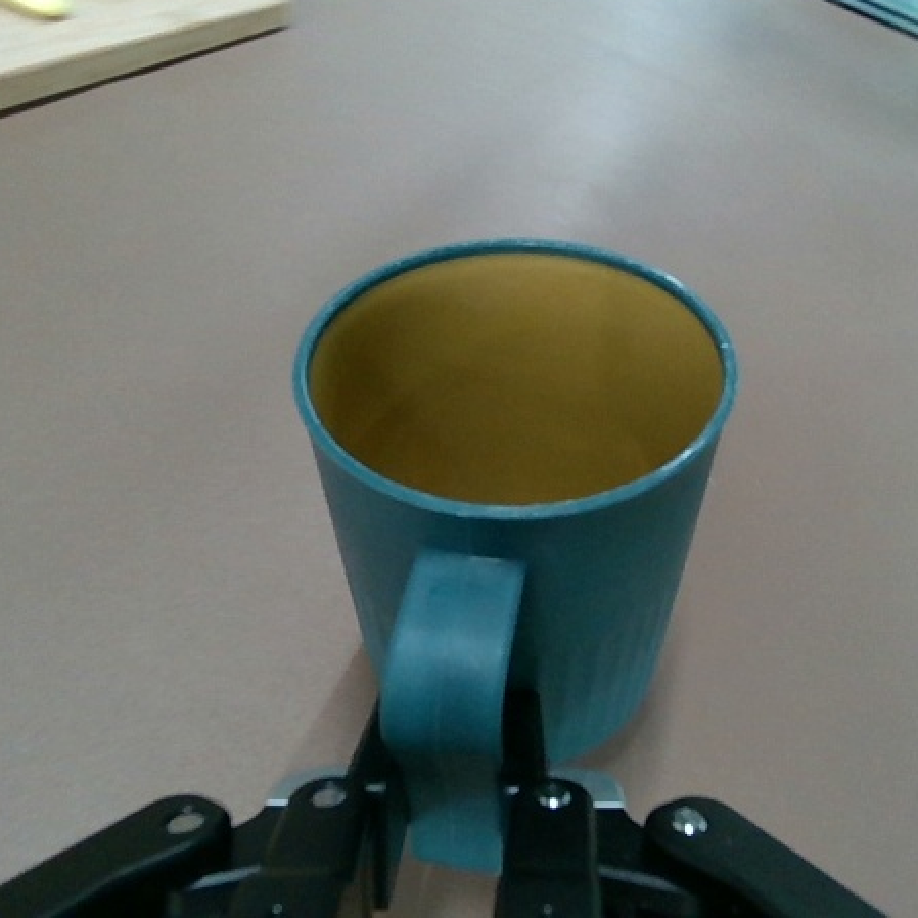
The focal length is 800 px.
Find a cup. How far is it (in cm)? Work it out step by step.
Pixel: (516, 401)
Endpoints: (481, 244), (608, 737)
Apparent size = √((608 - 481)² + (737 - 244)²) = 509 px
Physical size ≈ 11.5 cm
Depth = focal length × physical size / apparent size = 800 × 11.5 / 509 = 18.1 cm
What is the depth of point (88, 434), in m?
0.231
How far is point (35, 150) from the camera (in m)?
0.328
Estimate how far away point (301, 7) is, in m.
0.541
